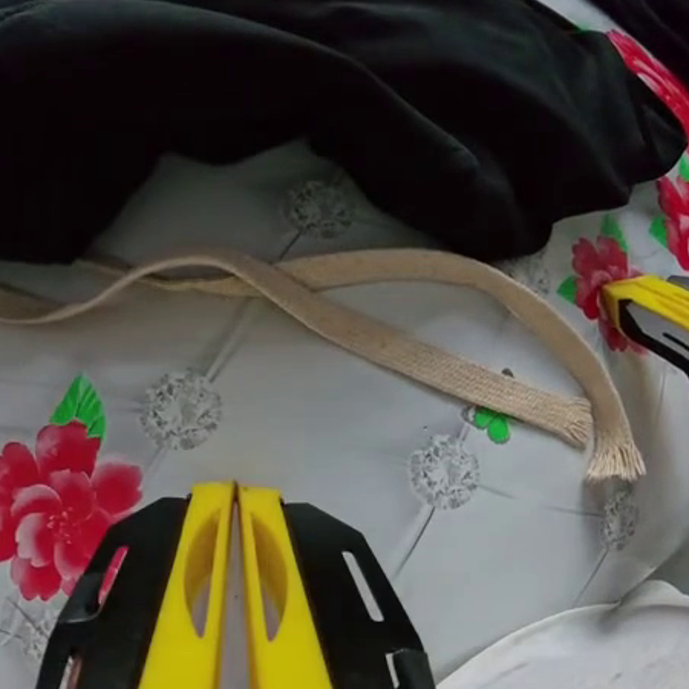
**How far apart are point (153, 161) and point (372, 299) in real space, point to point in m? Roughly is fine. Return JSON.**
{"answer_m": 0.10}

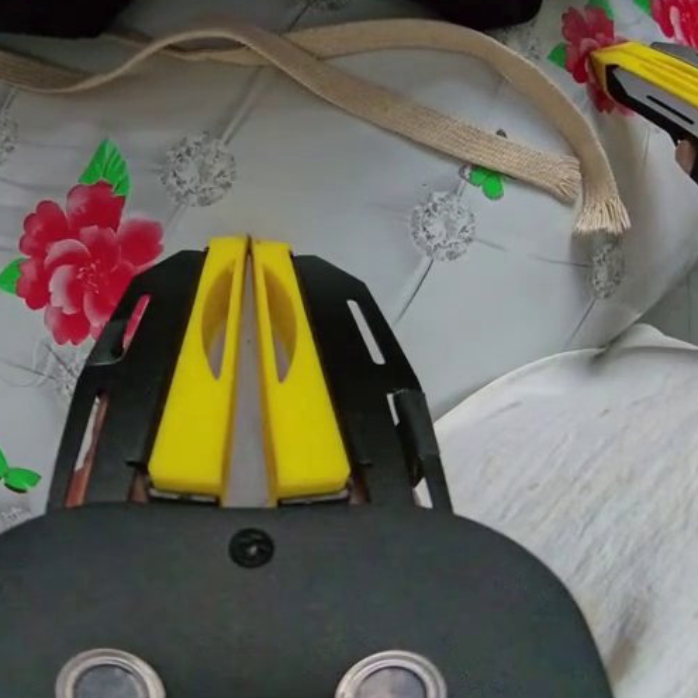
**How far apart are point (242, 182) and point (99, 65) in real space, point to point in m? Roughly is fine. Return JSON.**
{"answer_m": 0.09}

